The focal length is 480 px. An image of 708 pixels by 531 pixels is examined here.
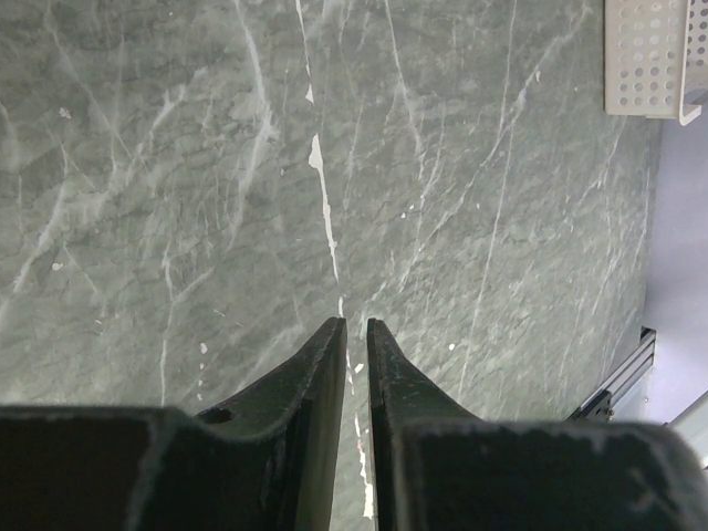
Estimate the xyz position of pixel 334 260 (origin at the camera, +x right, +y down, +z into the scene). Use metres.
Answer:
(-0.013, -0.003, 0.333)

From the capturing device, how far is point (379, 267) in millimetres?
363

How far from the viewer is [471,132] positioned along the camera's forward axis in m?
0.397

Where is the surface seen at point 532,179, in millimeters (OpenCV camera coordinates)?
(179, -86, 471)

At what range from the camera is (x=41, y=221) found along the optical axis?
0.727 ft

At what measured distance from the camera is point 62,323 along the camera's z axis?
23.5 centimetres

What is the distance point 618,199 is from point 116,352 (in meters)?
0.607

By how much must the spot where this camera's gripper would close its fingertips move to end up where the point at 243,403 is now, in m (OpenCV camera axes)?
(-0.019, 0.005, -0.067)

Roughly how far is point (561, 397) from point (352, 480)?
0.362m

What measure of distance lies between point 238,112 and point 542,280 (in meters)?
0.391

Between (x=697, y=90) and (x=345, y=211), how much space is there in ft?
1.732

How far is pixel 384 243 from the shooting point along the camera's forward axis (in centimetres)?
36.0

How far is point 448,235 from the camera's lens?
0.405 meters

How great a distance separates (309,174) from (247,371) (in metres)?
0.131

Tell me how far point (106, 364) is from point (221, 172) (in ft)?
0.389

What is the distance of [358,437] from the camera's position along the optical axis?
1.265 feet

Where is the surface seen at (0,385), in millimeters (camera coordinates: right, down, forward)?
(-163, 55, 224)

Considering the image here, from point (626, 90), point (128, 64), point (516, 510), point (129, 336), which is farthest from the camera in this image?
point (626, 90)

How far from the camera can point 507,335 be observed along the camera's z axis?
0.501 meters

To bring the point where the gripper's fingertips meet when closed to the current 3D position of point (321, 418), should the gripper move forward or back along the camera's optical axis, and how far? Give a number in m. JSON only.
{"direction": "back", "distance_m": 0.051}

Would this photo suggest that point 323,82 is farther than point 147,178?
Yes

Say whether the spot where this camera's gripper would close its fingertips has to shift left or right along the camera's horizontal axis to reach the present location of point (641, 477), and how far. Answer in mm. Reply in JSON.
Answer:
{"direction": "right", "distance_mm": 18}

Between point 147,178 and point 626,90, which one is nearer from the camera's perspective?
point 147,178

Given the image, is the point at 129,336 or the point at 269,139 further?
the point at 269,139

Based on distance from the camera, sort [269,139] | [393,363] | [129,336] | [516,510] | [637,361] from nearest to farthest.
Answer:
[516,510]
[393,363]
[129,336]
[269,139]
[637,361]

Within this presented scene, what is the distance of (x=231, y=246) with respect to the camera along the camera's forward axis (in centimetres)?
28.3

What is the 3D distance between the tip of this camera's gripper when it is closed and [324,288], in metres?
0.184
